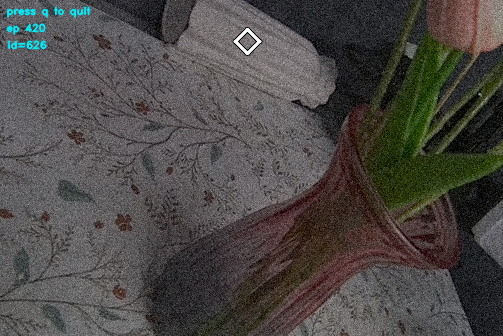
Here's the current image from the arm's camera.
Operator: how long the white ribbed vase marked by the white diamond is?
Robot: 250 mm
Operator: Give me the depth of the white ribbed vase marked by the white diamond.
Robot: 533 mm
